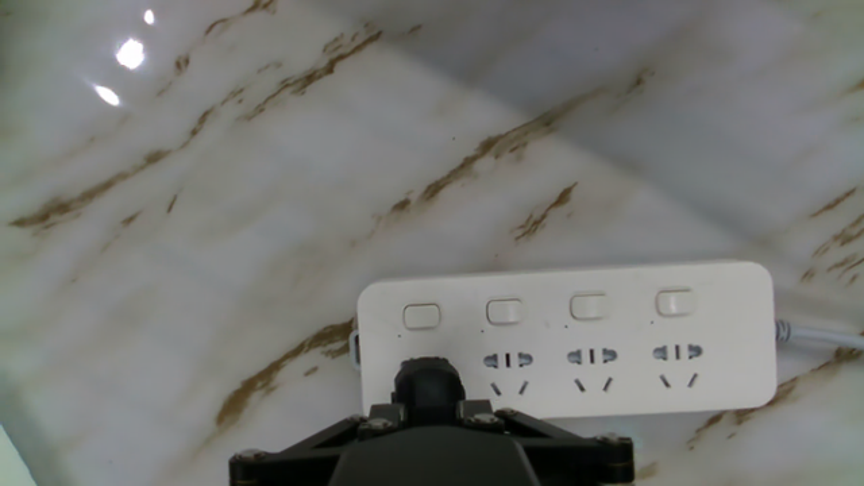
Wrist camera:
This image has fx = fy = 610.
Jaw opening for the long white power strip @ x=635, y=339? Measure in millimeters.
About 60 mm.
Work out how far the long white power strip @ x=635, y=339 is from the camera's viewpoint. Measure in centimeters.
The depth is 24.8 cm.
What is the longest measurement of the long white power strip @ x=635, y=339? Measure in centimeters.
It comes to about 16.9 cm.
